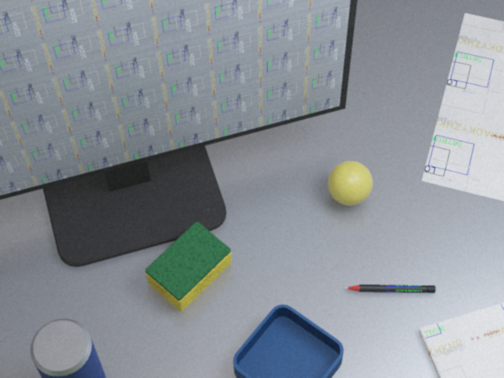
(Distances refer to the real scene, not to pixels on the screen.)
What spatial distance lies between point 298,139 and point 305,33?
247 millimetres

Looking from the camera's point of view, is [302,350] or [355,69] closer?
[302,350]

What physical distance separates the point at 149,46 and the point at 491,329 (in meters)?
0.525

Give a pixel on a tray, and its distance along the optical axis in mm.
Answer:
(288, 348), 1212 mm

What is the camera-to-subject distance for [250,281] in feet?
4.138

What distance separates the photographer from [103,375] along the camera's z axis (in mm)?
1173

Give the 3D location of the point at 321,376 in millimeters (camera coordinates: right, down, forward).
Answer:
(82, 220, 1194)

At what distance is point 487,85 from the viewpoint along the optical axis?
1.410 metres

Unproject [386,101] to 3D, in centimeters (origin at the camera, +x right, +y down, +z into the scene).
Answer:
(18.5, -12.0, 139.8)

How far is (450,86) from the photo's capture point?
1410 millimetres

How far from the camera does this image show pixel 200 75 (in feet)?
3.787

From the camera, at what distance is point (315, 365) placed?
47.27 inches

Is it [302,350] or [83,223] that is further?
[83,223]

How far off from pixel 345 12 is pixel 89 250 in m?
0.436

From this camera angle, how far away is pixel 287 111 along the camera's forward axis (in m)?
1.269

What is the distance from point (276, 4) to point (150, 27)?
0.138 m

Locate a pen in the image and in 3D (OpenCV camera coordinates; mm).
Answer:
(393, 288), at (173, 122, 1243)

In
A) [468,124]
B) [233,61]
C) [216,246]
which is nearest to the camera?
[233,61]

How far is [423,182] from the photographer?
1.331m
